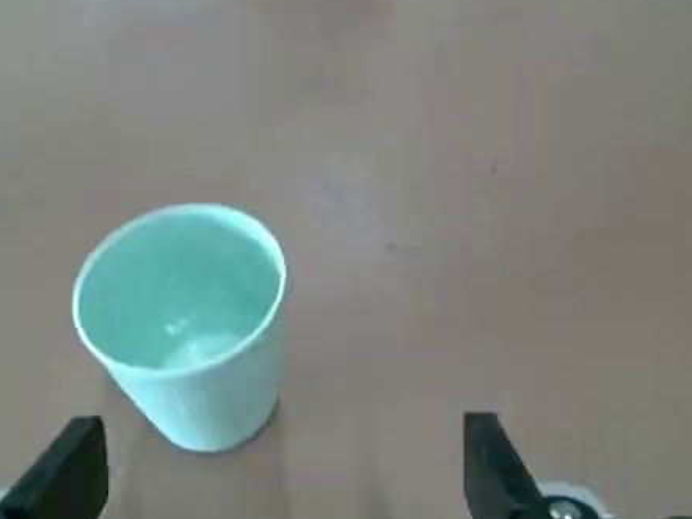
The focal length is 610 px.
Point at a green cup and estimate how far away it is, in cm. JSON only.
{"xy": [184, 325], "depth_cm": 28.0}
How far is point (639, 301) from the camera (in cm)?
30.5
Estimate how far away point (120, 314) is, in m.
0.246
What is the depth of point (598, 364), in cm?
28.0
